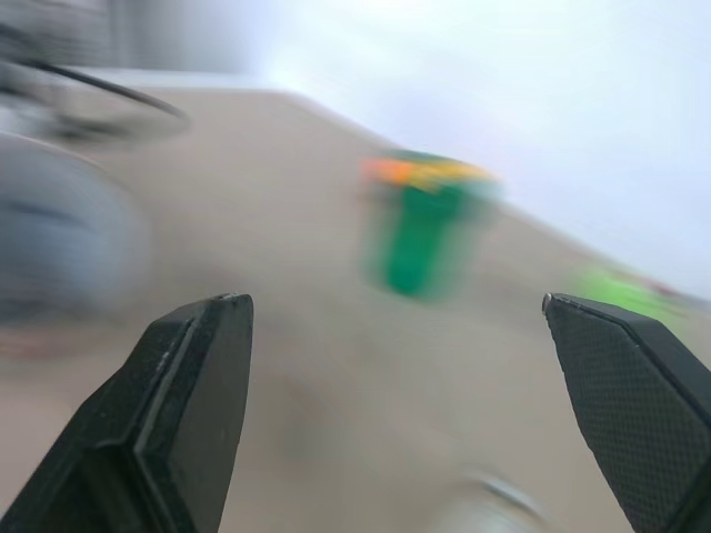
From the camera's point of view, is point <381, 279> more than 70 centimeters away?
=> no
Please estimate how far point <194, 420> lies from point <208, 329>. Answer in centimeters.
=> approximately 1.6 centimeters
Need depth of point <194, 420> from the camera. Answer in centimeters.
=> approximately 6.3 centimeters
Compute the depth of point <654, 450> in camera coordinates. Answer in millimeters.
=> approximately 65 millimeters
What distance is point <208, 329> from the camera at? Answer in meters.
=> approximately 0.073 meters
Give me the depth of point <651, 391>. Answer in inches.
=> approximately 2.6 inches
